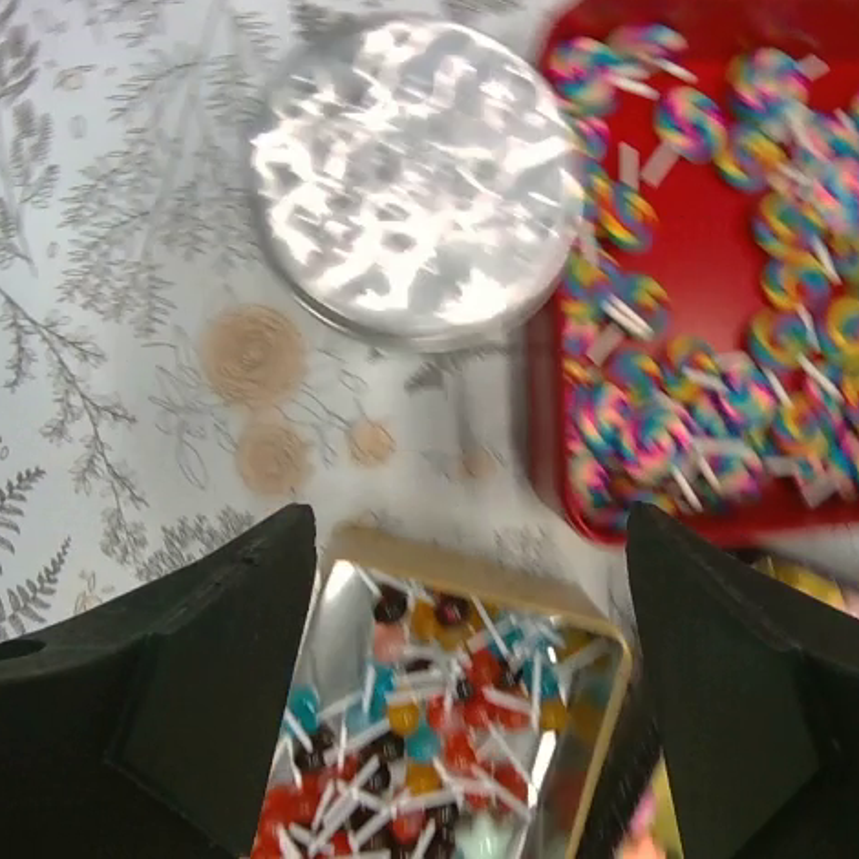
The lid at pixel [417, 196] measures 8.3 centimetres across.
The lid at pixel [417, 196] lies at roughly 18.0 centimetres from the camera.
